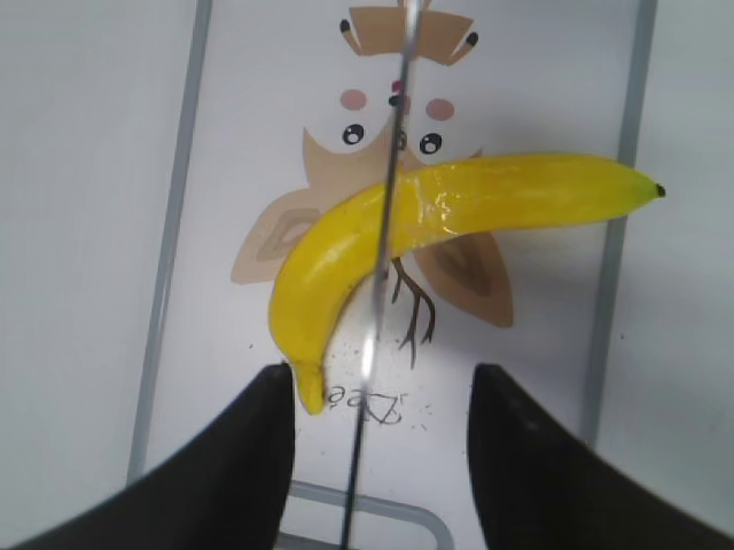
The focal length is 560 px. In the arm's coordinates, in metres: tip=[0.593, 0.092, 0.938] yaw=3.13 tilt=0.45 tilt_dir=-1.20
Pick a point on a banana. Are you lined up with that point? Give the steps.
Banana: at (447, 201)
Going straight down, the gripper lands at: (431, 343)
Gap right in the picture ≈ 0.009 m
Gap up in the picture ≈ 0.063 m
Picture right, in the arm's axes = (cos(yaw), sin(yaw)) = (cos(3.13), sin(3.13)) = (-1.000, 0.012)
Picture up, in the arm's axes = (-sin(yaw), cos(yaw)) = (-0.012, -1.000)
Move = gap right × picture right + gap up × picture up = 0.009 × (-1.000, 0.012) + 0.063 × (-0.012, -1.000) = (-0.010, -0.063) m
Goal = tip + move = (0.593, 0.092) + (-0.010, -0.063) = (0.583, 0.029) m
Length of the move = √((-0.010)² + (-0.063)²) = 0.064 m
Lined up (within 0.02 m)? 0.064 ≥ 0.02, so no
